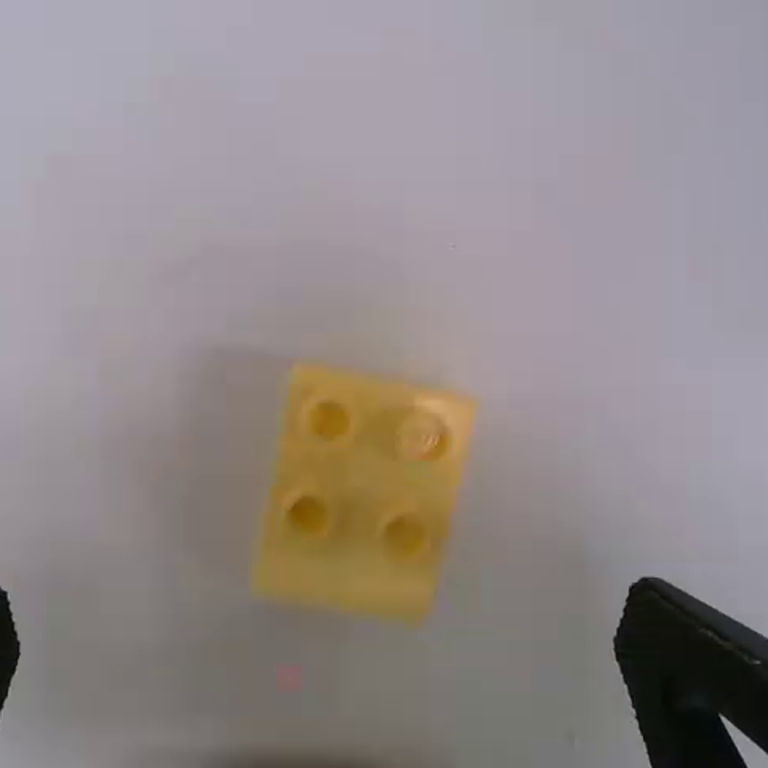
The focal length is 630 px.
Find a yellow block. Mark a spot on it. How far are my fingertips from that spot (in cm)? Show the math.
Where the fingertips would meet: pixel (319, 616), depth ≈ 9.5 cm
Yellow block: pixel (368, 479), depth ≈ 10.5 cm
Ahead = object depth - fingertip depth = 10.5 - 9.5 = 1.0 cm
Right of the fingertips ≈ 0.8 cm
Down from the fingertips ≈ -2.0 cm
Total distance = √(ahead² + right² + down²) = √(1.0² + 0.8² + (-2.0)²) = 2.4 cm
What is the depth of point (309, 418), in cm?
10.4
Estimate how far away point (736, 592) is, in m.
0.123
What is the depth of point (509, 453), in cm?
12.2
